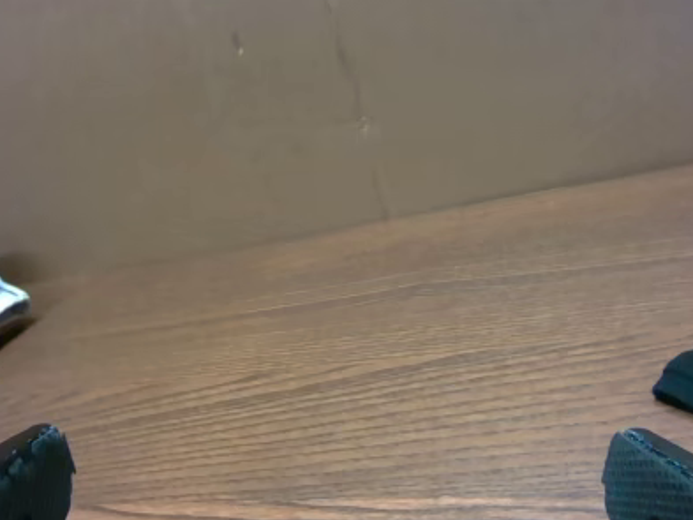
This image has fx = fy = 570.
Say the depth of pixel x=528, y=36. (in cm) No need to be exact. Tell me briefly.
52 cm, roughly.
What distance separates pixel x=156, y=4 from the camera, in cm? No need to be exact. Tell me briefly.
Roughly 56 cm from the viewpoint.
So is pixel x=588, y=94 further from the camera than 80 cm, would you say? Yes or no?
No.
